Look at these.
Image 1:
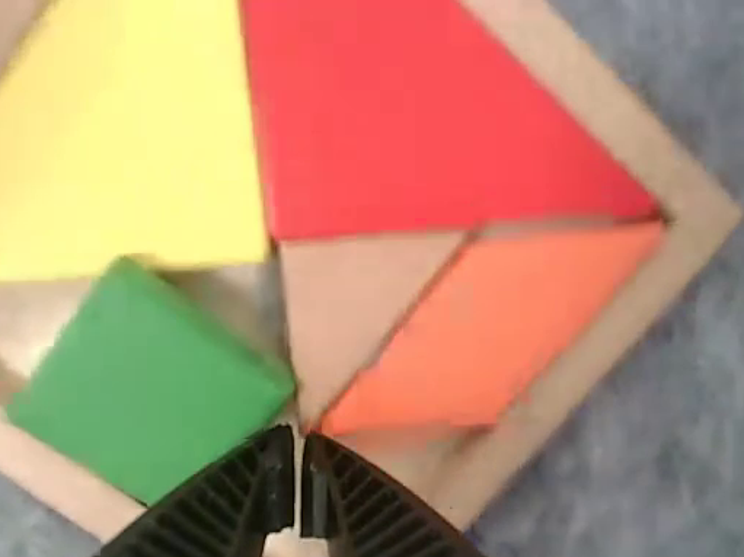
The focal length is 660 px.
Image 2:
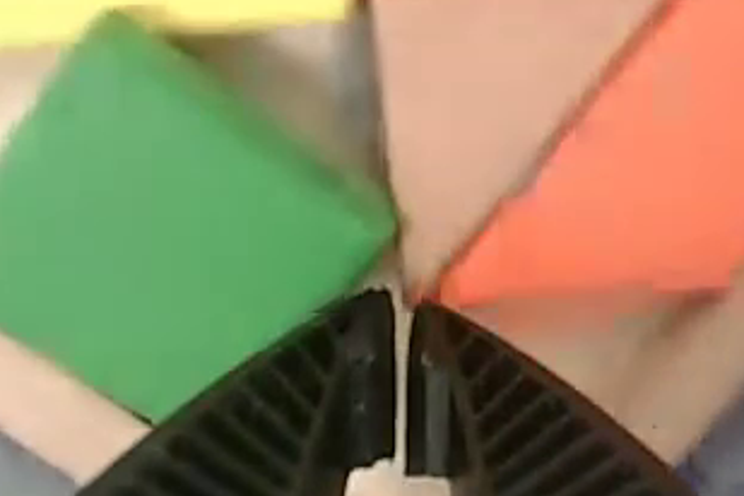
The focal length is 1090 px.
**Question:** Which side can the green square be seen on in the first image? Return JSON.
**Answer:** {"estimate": "left"}

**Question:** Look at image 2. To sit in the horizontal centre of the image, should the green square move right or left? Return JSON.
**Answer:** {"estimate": "right"}

